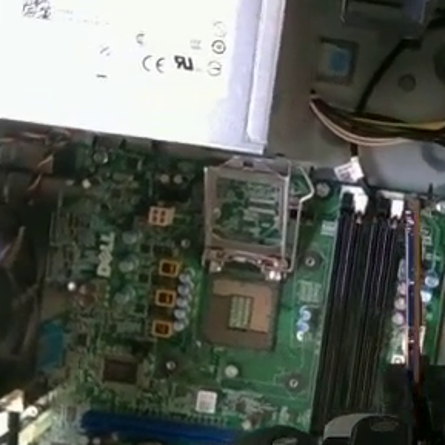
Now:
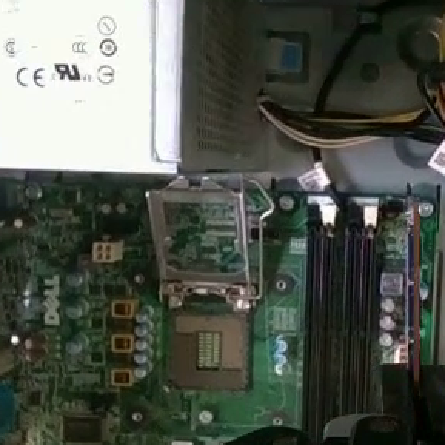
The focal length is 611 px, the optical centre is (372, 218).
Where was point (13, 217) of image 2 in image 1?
[81, 178]
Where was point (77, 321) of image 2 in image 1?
[126, 274]
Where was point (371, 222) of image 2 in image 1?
[397, 214]
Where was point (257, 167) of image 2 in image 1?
[302, 155]
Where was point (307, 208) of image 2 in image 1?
[341, 196]
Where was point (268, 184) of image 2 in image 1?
[308, 171]
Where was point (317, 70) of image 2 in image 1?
[362, 75]
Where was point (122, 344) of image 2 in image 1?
[165, 299]
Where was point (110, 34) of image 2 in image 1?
[221, 36]
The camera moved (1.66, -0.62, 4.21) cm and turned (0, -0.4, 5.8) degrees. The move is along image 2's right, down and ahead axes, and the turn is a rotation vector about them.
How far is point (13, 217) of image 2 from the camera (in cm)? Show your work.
In image 1: (81, 178)
Lens distortion: too large to triangulate
Estimated depth ≈ 31.1 cm
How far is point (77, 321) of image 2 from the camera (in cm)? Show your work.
In image 1: (126, 274)
Lens distortion: small
Corrected for the turn = (126, 274) rotated by (0, 0.4, -5.8) degrees = (138, 298)
Shift in x = 138 - 77 = 61 px
Pixels from centre = 138 - 372 = -234 px
Depth = (focal length * move right - pixels from centre * move ahead) / shift = (611 * 1.66 - (-234) * 4.21) / 61 = (1014.26 - (-985.14)) / 61 = 1999.4 / 61 = 32.8 cm
